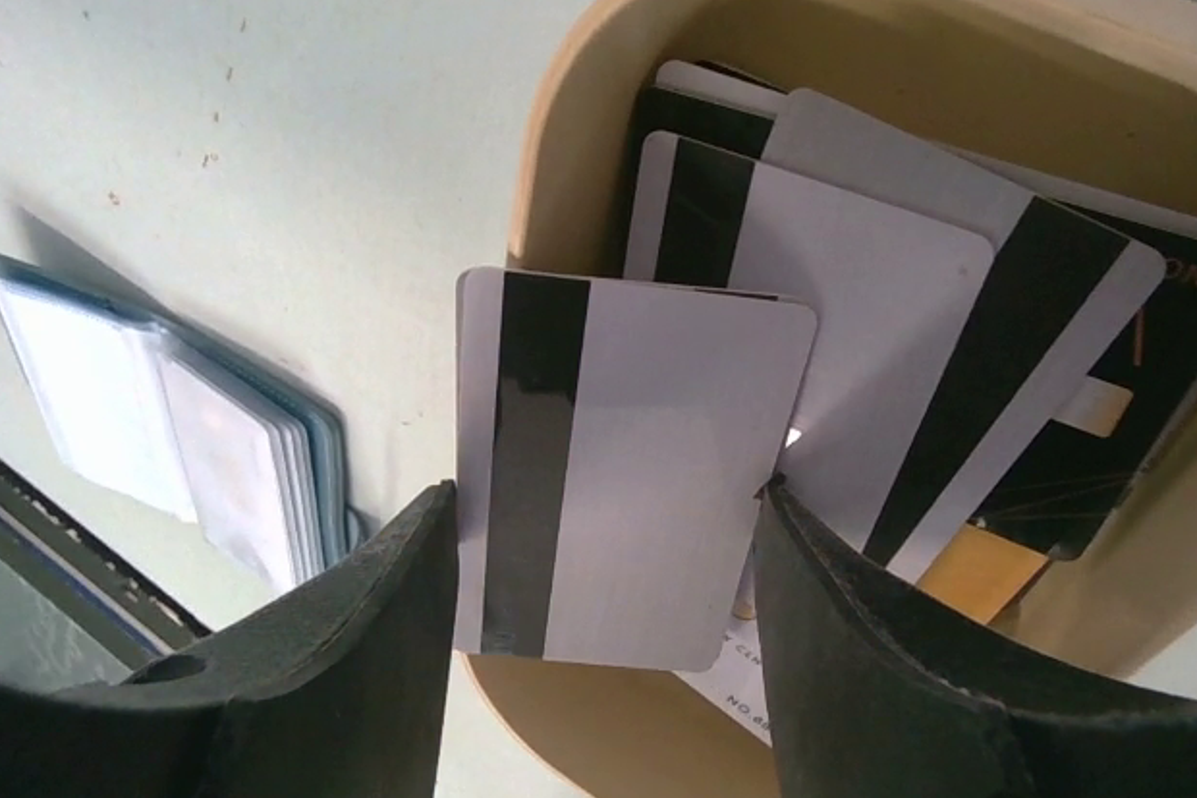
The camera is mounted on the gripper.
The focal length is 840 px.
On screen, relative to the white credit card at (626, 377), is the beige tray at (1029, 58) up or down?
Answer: up
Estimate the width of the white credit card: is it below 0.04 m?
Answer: No.
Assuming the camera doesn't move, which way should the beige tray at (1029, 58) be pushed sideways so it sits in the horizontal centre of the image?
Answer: left
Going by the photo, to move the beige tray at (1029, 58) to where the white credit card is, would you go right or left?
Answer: left
